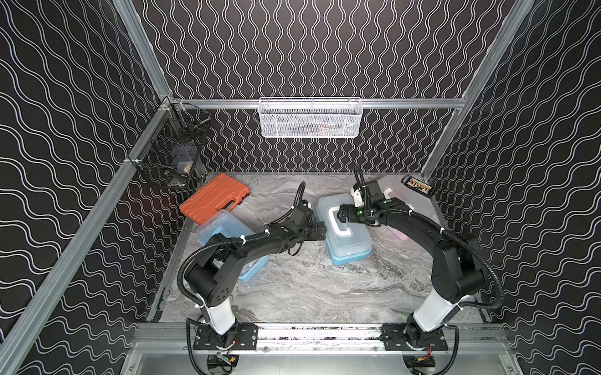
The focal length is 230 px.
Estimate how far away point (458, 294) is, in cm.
47.4
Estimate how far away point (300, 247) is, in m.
0.817
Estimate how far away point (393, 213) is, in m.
0.630
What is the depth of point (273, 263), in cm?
92.5
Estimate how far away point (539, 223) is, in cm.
64.1
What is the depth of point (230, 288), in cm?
50.2
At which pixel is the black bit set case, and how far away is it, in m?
(414, 184), 1.156 m
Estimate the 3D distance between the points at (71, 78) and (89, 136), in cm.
13.2
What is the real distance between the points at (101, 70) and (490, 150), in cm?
123.7
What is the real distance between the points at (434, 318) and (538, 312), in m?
0.323
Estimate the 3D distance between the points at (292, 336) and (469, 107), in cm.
109.5
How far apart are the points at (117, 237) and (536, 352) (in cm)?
124.6
